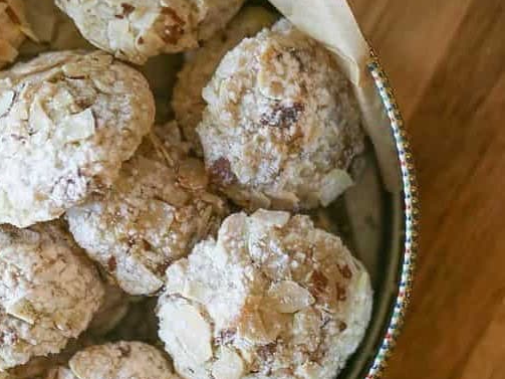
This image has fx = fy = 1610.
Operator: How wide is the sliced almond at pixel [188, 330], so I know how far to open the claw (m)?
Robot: Close to 0.008 m.
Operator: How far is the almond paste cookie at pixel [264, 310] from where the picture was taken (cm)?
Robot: About 36.4 cm.
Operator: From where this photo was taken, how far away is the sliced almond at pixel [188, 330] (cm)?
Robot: Depth: 36.9 cm.
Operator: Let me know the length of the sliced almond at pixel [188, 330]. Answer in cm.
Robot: close to 1.6 cm
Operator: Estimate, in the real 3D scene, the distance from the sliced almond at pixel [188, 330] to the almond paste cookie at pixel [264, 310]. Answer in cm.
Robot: I'd say 1.9 cm.
